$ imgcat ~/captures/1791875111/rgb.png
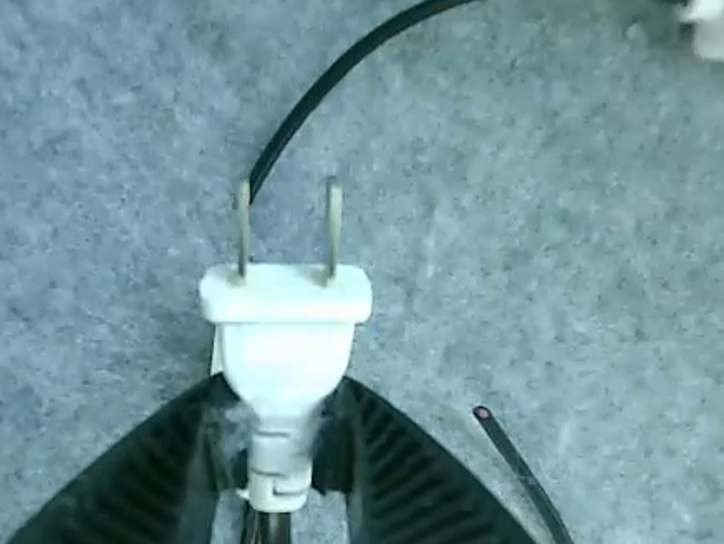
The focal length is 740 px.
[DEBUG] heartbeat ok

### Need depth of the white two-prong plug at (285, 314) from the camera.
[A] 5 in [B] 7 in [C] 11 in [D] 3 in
[A] 5 in

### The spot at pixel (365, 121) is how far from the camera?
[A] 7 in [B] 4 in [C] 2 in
[A] 7 in

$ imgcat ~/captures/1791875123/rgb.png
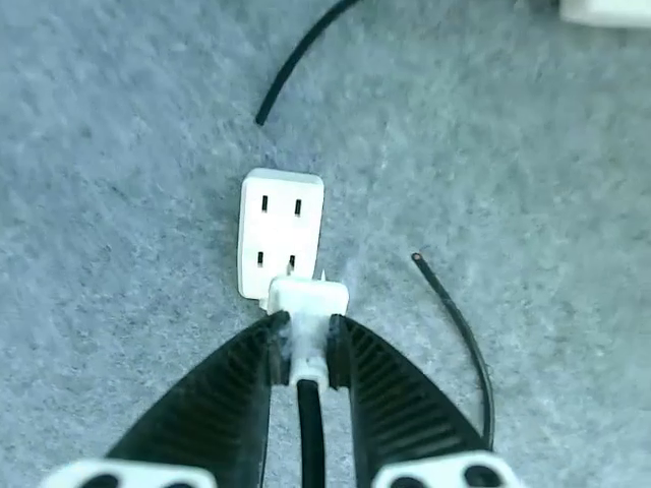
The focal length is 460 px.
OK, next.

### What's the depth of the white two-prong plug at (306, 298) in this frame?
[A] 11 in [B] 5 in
[B] 5 in

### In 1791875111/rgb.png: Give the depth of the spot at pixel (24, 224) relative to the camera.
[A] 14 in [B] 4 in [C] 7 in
[C] 7 in

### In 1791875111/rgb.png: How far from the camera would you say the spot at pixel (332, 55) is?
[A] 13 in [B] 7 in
[B] 7 in

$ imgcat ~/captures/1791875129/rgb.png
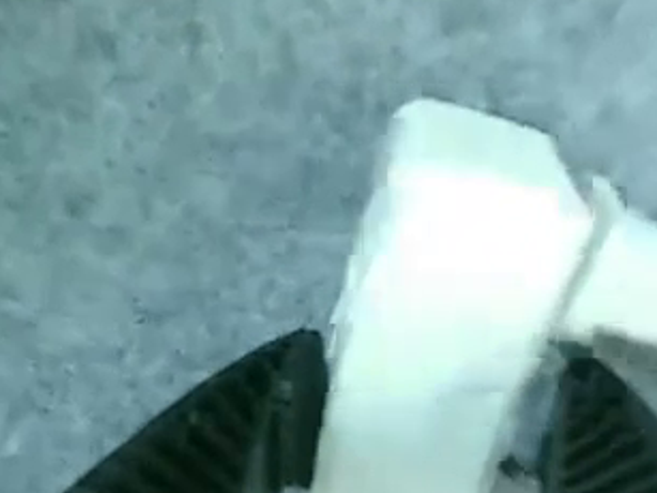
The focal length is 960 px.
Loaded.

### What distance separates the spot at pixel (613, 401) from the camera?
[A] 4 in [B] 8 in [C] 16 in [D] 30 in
[A] 4 in

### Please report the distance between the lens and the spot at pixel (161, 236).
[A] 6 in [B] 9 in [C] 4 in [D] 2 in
[A] 6 in

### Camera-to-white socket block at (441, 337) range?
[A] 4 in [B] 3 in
[A] 4 in

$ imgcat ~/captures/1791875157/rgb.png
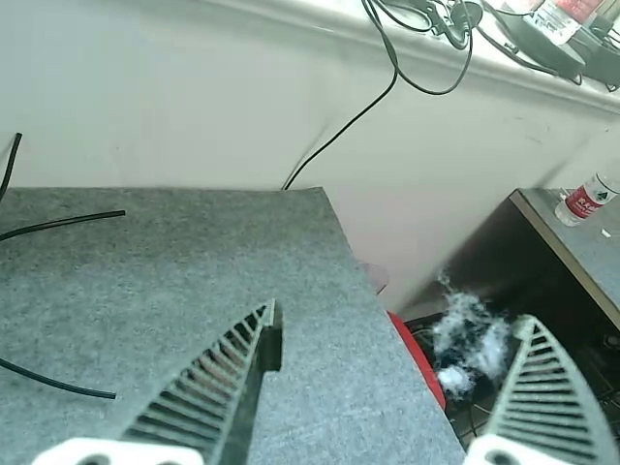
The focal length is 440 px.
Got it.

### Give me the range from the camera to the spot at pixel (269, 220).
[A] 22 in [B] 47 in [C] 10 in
[A] 22 in

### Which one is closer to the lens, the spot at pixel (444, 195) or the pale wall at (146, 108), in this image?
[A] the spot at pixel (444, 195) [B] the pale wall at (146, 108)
[B] the pale wall at (146, 108)

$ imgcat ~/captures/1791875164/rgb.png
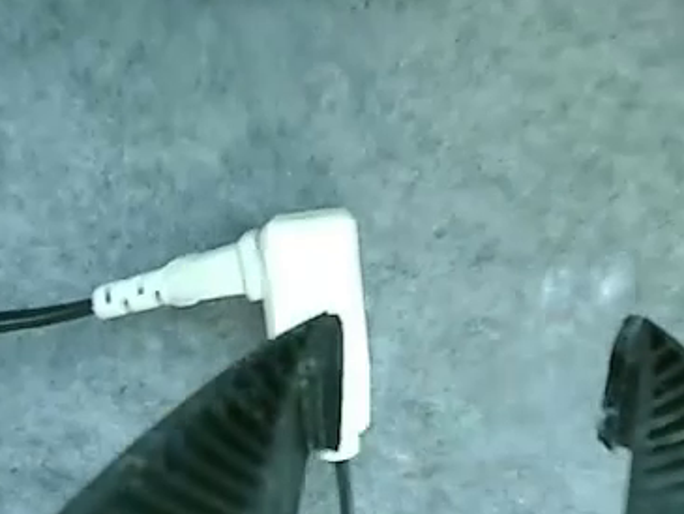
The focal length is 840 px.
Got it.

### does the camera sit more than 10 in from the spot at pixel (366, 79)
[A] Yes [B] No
[B] No

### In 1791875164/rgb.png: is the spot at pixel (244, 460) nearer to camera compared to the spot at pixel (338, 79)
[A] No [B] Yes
[B] Yes

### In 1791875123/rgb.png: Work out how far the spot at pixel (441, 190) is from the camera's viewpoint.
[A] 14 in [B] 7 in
[B] 7 in

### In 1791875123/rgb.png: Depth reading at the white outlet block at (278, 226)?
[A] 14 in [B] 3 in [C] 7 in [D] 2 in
[C] 7 in

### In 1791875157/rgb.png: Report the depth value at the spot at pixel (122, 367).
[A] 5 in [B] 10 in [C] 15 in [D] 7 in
[C] 15 in

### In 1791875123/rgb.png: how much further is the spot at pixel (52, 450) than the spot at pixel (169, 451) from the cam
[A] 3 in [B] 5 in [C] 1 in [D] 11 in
[B] 5 in

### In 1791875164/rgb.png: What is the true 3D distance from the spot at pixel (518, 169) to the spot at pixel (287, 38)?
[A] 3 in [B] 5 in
[A] 3 in

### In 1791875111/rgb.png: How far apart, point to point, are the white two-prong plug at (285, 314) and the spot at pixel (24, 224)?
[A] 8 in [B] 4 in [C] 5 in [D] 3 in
[B] 4 in

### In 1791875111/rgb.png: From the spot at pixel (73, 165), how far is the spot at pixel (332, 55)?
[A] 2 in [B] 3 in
[B] 3 in

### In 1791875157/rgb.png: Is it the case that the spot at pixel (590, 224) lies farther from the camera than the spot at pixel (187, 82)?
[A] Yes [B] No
[A] Yes

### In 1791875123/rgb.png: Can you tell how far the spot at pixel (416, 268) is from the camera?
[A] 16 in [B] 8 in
[B] 8 in

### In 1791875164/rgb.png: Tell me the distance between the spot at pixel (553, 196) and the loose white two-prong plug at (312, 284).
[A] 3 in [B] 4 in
[A] 3 in

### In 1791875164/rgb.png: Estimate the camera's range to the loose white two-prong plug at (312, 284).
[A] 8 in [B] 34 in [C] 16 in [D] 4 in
[A] 8 in

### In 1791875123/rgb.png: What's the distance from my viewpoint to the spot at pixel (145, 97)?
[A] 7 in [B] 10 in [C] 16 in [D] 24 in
[A] 7 in

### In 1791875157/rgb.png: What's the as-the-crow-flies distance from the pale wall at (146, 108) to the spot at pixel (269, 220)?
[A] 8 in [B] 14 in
[A] 8 in

